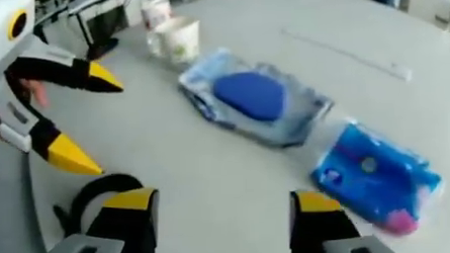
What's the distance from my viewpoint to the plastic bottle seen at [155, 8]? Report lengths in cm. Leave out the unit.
36.0

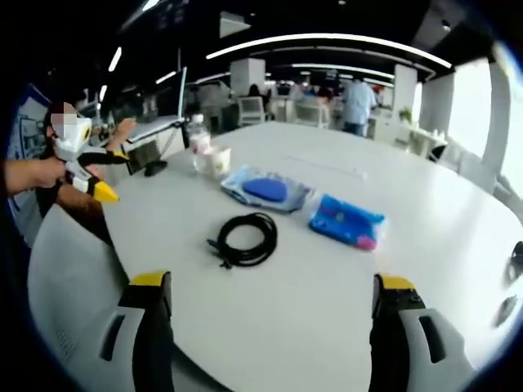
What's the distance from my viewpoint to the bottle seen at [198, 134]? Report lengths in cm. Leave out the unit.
43.9

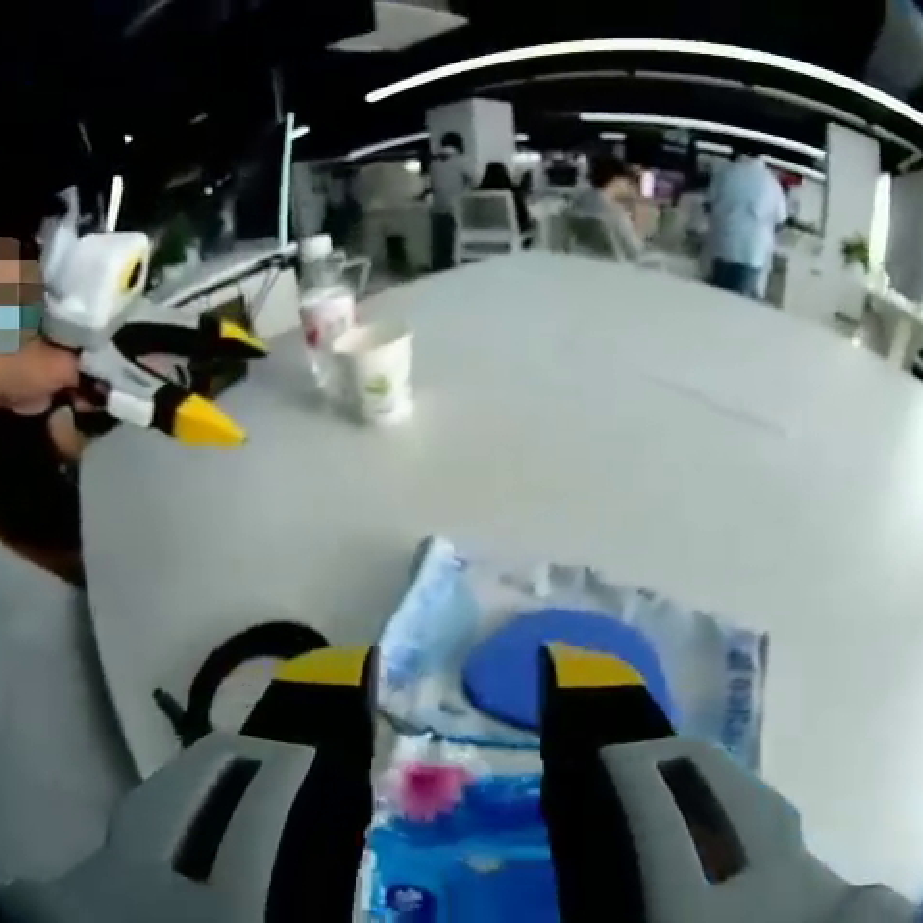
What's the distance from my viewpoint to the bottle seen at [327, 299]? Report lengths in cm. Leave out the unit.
36.1

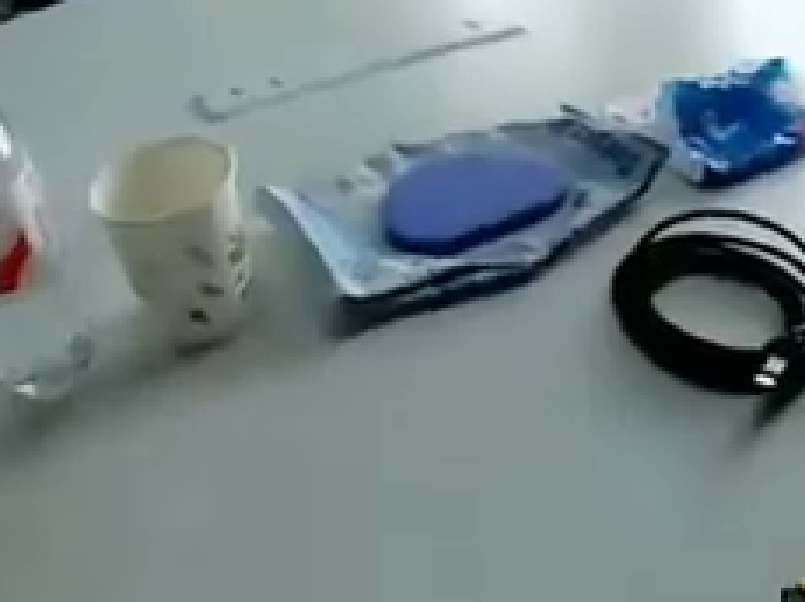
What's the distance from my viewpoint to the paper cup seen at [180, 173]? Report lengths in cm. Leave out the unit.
34.7

